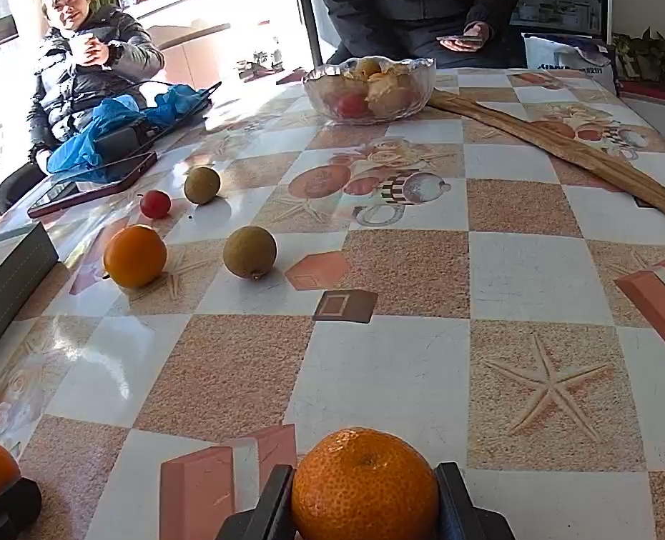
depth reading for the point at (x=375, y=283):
19.7 cm
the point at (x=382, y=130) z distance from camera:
37.0 cm
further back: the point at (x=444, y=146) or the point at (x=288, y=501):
The point at (x=444, y=146)
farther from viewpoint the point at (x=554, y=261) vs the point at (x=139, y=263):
The point at (x=139, y=263)
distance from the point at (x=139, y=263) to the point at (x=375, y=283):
12.7 cm
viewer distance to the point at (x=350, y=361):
16.3 cm
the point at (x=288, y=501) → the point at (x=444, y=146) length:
28.7 cm
